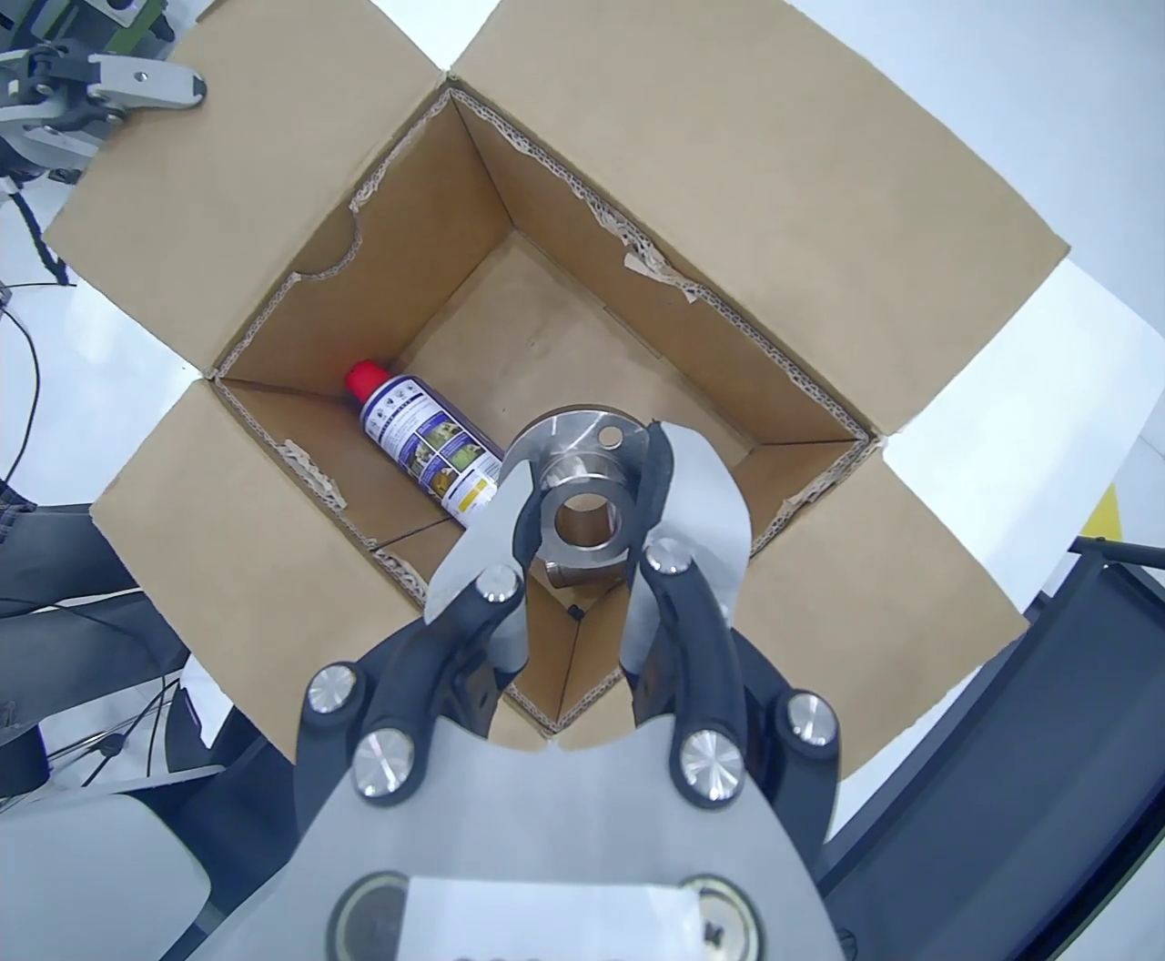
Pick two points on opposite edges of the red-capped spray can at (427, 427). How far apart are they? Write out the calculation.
Actual size ≈ 6.3 cm
Opposite edges: (395, 462), (449, 405)
Size in the image = √((449 − 395)² + (462 − 405)²) = 79 px
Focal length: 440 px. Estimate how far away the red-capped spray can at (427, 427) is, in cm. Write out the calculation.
Distance = focal length × actual size / size in the image = 440 × 6.3 / 79 = 35.1 cm
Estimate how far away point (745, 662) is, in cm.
7.9
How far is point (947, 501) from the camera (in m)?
0.347
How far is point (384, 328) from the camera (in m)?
0.355
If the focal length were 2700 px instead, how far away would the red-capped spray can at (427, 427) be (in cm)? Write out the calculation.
Distance = focal length × actual size / size in the image = 2700 × 6.3 / 79 = 215.3 cm
